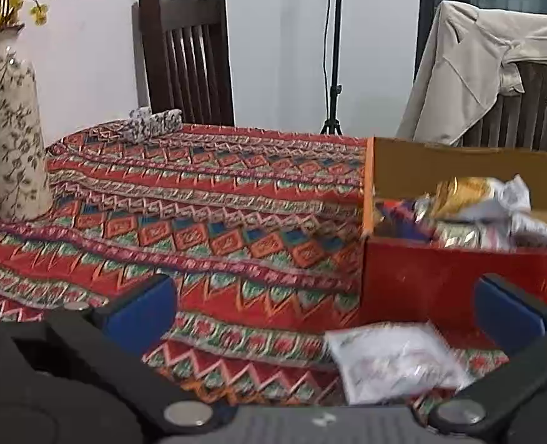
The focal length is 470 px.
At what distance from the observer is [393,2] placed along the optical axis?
1.695 m

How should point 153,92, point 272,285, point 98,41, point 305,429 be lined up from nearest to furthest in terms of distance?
point 305,429 → point 272,285 → point 98,41 → point 153,92

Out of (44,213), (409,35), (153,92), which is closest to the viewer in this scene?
(44,213)

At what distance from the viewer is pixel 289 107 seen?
1946 millimetres

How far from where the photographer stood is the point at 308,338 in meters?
0.304

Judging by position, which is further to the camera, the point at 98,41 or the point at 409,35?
the point at 409,35

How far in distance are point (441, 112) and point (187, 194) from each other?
0.870 metres

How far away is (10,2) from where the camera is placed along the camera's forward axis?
0.365 m

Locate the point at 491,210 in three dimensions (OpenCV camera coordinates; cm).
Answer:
(15.7, -0.5, 31.3)

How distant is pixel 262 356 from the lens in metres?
0.288

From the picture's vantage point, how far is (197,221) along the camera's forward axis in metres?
0.448

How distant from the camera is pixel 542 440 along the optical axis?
0.050 metres

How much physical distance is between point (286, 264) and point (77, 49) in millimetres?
523

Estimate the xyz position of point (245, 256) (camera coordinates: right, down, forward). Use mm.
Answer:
(-24, 30, 395)

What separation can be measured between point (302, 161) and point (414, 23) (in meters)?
1.449

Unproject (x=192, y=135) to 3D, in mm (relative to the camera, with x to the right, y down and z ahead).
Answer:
(-127, -132, 713)

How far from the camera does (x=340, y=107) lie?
1.835m

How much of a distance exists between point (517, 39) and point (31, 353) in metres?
1.269

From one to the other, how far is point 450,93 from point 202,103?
0.638m

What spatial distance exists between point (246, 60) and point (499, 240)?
131.3 centimetres

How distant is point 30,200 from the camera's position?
17.07 inches

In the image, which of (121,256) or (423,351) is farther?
(121,256)
